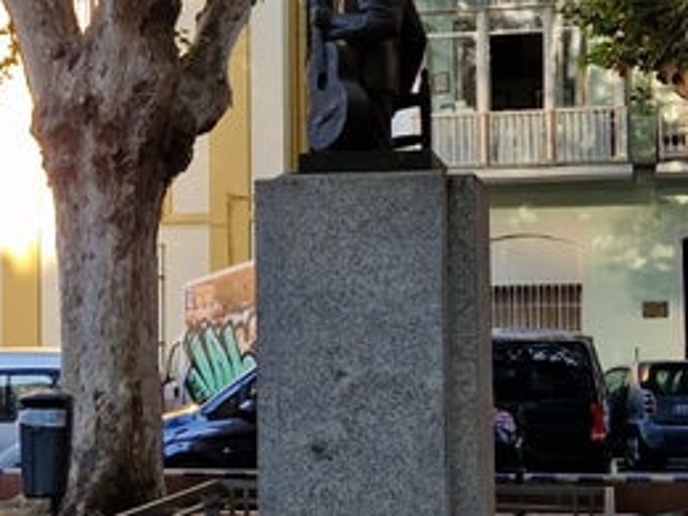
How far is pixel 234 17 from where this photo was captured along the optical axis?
43.5 feet

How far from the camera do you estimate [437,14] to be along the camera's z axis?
27.1 m

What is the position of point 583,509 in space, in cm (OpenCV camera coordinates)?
(126, 133, 896)

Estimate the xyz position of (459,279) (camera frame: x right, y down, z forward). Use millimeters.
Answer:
(484, 90, 7142)

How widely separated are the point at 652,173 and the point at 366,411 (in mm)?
20193

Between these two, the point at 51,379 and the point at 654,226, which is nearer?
the point at 51,379

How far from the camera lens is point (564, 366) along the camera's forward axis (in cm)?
1571

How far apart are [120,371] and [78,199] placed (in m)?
1.38

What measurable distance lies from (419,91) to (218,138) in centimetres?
2019

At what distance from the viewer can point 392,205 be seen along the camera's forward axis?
702cm

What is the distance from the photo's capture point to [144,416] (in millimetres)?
12616

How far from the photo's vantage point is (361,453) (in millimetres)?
6973

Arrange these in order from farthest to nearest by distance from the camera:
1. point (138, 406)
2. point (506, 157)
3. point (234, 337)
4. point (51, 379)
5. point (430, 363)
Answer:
point (506, 157), point (234, 337), point (51, 379), point (138, 406), point (430, 363)

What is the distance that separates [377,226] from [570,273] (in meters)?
20.3

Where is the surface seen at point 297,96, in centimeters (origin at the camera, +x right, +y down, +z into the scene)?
(-80, -276, 2857)

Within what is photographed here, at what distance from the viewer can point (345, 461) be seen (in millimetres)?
6978

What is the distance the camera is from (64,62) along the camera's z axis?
508 inches

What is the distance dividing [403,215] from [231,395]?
8627 mm

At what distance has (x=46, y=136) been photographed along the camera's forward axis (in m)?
12.9

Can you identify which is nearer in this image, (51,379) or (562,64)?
(51,379)

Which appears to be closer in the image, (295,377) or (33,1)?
(295,377)

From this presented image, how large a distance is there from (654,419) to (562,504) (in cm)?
1166

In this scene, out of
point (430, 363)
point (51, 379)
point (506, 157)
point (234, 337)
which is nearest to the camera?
point (430, 363)
